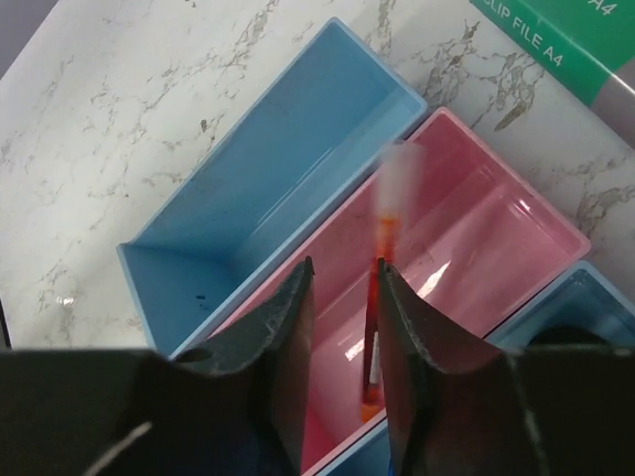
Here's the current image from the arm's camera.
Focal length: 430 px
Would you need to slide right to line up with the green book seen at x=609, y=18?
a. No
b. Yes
b.

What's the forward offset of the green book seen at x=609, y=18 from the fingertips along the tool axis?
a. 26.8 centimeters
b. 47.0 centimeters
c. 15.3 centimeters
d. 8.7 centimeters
d.

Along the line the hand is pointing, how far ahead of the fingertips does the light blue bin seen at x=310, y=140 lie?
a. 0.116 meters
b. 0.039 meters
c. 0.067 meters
a.

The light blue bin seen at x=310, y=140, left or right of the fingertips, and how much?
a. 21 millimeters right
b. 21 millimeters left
b.

